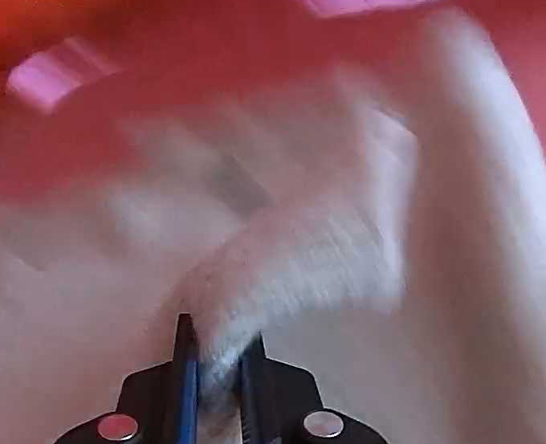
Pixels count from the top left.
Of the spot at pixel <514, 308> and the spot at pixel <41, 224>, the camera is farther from the spot at pixel <41, 224>.
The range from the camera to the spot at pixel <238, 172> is 25.5cm.
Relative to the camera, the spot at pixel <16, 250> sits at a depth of 32.3cm.
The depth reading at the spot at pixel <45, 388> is 24.4cm.
